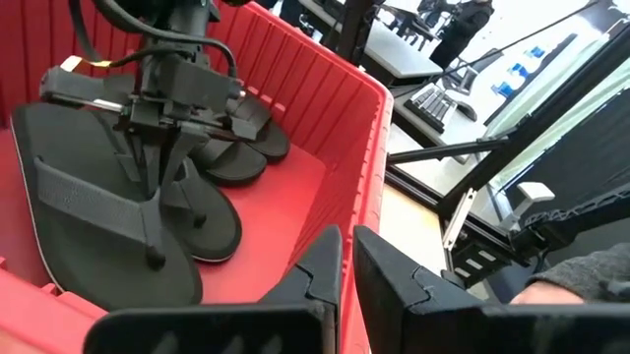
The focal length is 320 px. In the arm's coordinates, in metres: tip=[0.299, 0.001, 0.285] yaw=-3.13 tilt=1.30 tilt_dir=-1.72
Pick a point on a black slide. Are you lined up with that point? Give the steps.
Black slide: pixel (116, 260)
Going straight down, the gripper lands: below the image
Error right in the image ≈ -0.094 m
Error up in the image ≈ 0.109 m
Image right, in the arm's axes = (cos(yaw), sin(yaw)) = (cos(-3.13), sin(-3.13)) = (-1.000, -0.012)
Image up, in the arm's axes = (-sin(yaw), cos(yaw)) = (0.012, -1.000)
Move = error right × image right + error up × image up = -0.094 × (-1.000, -0.012) + 0.109 × (0.012, -1.000) = (0.095, -0.108) m
Target = tip + move = (0.299, 0.001) + (0.095, -0.108) = (0.394, -0.107) m
Distance to move = √(0.095² + (-0.108)²) = 0.144 m
Lined up (within 0.02 m)? 0.144 ≥ 0.02, so no
